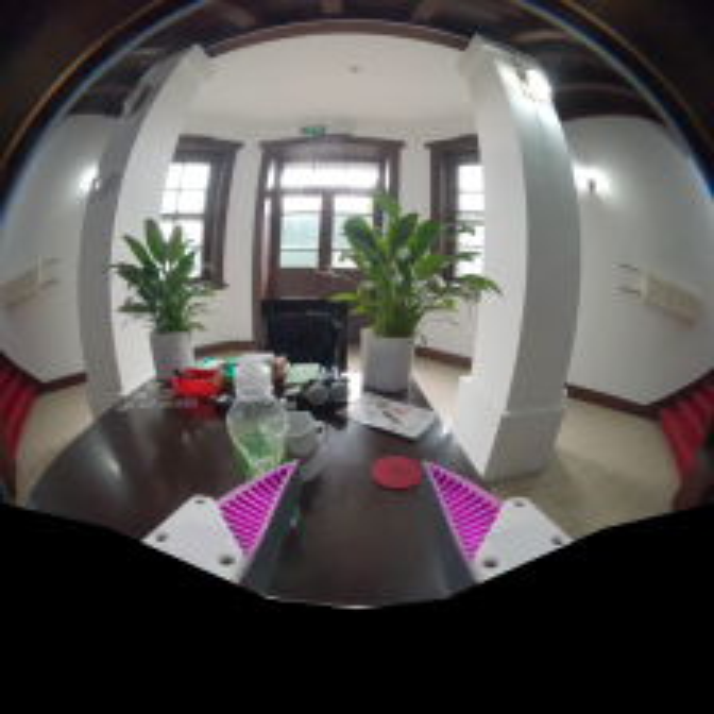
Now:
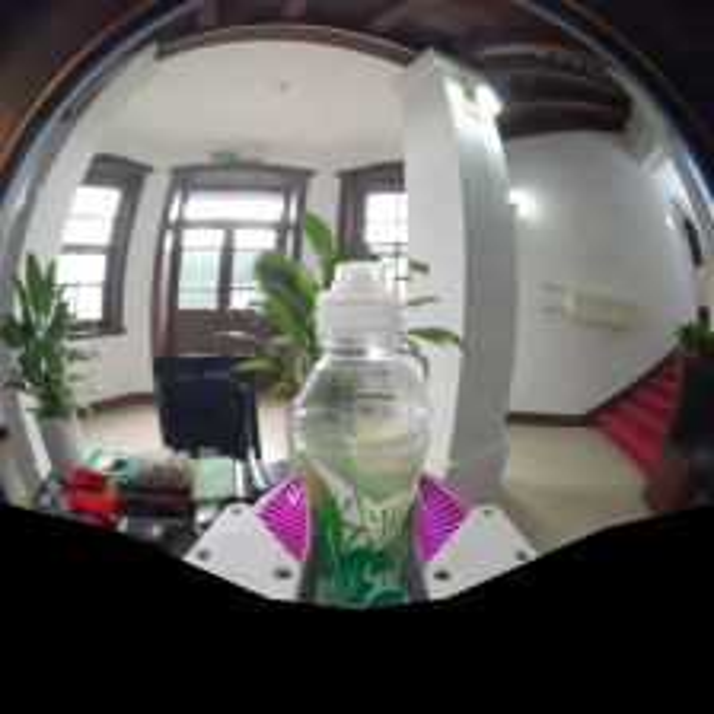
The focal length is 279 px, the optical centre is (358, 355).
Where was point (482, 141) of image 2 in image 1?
[541, 121]
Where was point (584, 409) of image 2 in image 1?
[649, 400]
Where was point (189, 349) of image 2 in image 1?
[290, 303]
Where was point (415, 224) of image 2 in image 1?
[489, 195]
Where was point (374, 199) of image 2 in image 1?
[464, 169]
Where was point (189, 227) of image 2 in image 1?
[287, 194]
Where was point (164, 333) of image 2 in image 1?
[266, 288]
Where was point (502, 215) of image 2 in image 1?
[564, 192]
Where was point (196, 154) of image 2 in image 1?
[284, 130]
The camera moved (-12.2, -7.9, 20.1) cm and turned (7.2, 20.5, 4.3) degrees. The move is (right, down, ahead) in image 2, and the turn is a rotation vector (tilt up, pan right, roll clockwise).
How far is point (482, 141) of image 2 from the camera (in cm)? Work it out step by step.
Same point in image 1: (541, 121)
Lens distortion: too large to triangulate
Depth by eye ≈ 106.6 cm
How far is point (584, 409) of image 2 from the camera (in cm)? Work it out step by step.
Same point in image 1: (649, 400)
Lens distortion: too large to triangulate
Depth by eye ≈ 226.5 cm
